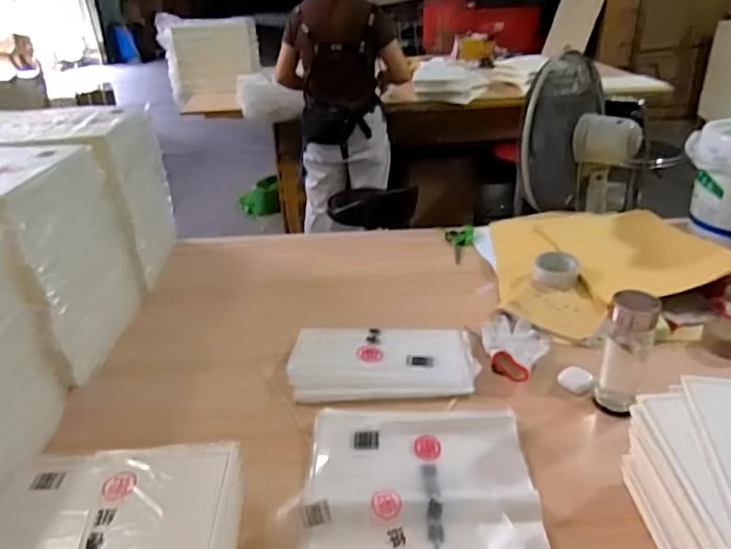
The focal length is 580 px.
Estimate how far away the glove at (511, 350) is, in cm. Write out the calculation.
Opposite edges: (482, 325), (534, 365)
Physical size ≈ 11.6 cm
Size in the image = √((534 − 482)² + (365 − 325)²) = 66 px
Depth = focal length × physical size / size in the image = 580 × 11.6 / 66 = 101.9 cm
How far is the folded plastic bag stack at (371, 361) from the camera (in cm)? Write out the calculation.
Opposite edges: (286, 367), (481, 367)
Physical size ≈ 33.8 cm
Size in the image = 481 − 286 = 195 px
Depth = focal length × physical size / size in the image = 580 × 33.8 / 195 = 100.5 cm
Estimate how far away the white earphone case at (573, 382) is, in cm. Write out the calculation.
Opposite edges: (556, 380), (594, 380)
Physical size ≈ 6.2 cm
Size in the image = 594 − 556 = 38 px
Depth = focal length × physical size / size in the image = 580 × 6.2 / 38 = 94.6 cm
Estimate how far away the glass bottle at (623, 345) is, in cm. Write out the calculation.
Opposite edges: (639, 290), (615, 415)
Physical size ≈ 18.7 cm
Size in the image = √((639 − 615)² + (415 − 290)²) = 127 px
Depth = focal length × physical size / size in the image = 580 × 18.7 / 127 = 85.4 cm
